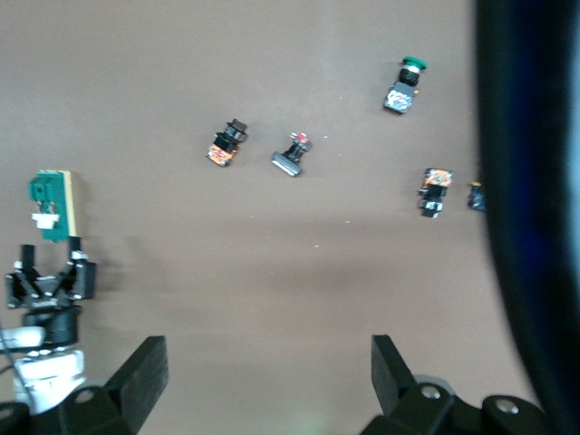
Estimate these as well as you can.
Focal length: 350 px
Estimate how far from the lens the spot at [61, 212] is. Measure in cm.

60.4 cm

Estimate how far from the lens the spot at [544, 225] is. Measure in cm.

13.8 cm

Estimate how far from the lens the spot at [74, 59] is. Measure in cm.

58.5 cm

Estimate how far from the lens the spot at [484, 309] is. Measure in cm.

60.5 cm

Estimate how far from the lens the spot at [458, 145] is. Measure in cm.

56.1 cm

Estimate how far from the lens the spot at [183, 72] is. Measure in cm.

57.6 cm

